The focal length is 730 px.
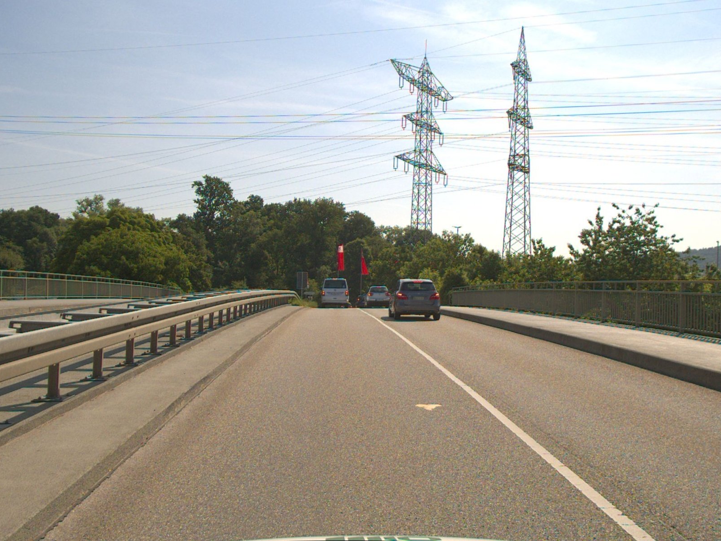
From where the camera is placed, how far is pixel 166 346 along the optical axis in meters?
11.8

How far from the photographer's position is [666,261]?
42425 mm

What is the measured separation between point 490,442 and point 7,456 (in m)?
4.04

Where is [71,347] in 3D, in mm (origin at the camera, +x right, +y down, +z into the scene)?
(-2496, 631, 6232)

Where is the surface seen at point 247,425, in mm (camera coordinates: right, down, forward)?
(-1115, 1460, 7177)

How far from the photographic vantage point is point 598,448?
6.40 metres

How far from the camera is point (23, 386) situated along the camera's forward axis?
24.9 ft

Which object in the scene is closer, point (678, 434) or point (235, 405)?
point (678, 434)

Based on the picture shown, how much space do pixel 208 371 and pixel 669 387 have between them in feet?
20.7

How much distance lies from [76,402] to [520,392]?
540 centimetres

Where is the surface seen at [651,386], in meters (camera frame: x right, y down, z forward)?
(4.03, 1.53, 10.17)

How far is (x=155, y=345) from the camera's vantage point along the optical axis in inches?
472

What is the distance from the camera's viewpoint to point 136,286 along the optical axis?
2015 inches

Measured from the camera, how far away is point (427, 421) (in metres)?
7.53

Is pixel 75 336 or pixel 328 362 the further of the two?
pixel 328 362

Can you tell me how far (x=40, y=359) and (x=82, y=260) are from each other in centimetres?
5701

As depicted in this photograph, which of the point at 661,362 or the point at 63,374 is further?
the point at 661,362

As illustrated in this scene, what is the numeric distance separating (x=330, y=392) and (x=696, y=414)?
421 centimetres

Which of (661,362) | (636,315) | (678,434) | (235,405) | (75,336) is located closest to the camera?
(75,336)

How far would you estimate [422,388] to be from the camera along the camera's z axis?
9.65 meters

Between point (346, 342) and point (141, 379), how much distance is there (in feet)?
26.1

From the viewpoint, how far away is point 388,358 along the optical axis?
13.1 m

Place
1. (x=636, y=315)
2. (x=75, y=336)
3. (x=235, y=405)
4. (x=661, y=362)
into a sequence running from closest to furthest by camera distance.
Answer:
(x=75, y=336) → (x=235, y=405) → (x=661, y=362) → (x=636, y=315)
